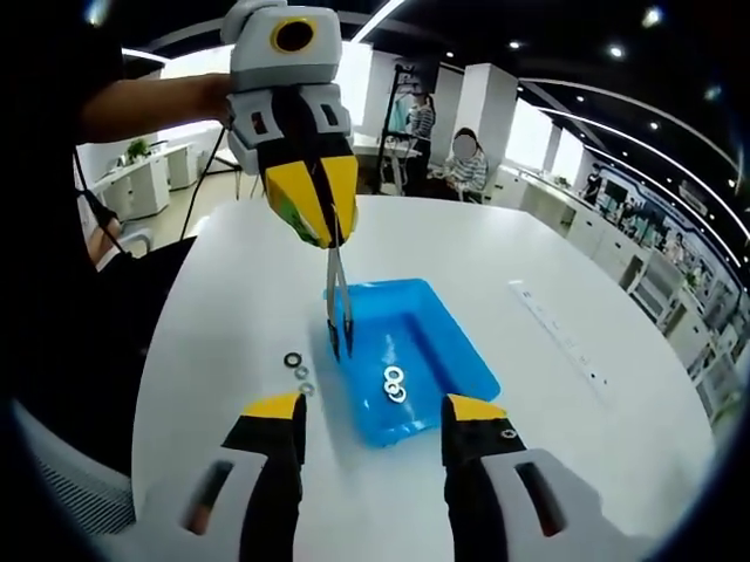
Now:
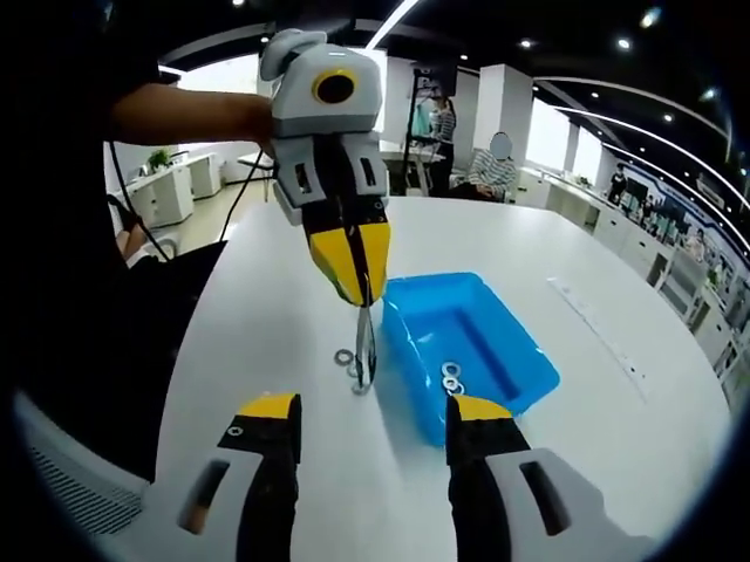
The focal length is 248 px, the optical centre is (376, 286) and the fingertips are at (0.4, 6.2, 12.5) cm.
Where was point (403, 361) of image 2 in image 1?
[348, 365]
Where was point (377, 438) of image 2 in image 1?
[321, 441]
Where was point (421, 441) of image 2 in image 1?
[362, 446]
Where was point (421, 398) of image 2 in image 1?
[362, 402]
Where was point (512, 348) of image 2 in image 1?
[455, 355]
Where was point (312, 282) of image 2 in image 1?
[269, 283]
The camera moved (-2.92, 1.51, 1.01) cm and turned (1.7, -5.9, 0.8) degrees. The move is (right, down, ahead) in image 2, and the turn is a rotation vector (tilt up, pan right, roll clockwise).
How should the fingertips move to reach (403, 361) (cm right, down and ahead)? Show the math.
Same point in image 1: (348, 365)
Lens distortion: too large to triangulate
Depth ~ 21.4 cm
Right of the camera ~ 2.5 cm
Down from the camera ~ 6.7 cm
From the fingertips = (right, down, depth) - fingertips = (2.5, 6.7, 21.4) - (0.4, 6.2, 12.5) = (2.1, 0.5, 8.9) cm
Would the fingertips close on that exact spot? no
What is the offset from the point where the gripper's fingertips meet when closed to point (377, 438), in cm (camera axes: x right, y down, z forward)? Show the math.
Same point in image 1: (321, 441)
Lens distortion: too large to triangulate
Depth ~ 17.2 cm
Right of the camera ~ 0.1 cm
Down from the camera ~ 12.2 cm
From the fingertips = (right, down, depth) - fingertips = (0.1, 12.2, 17.2) - (0.4, 6.2, 12.5) = (-0.3, 6.0, 4.7) cm
Would the fingertips close on that exact spot? no
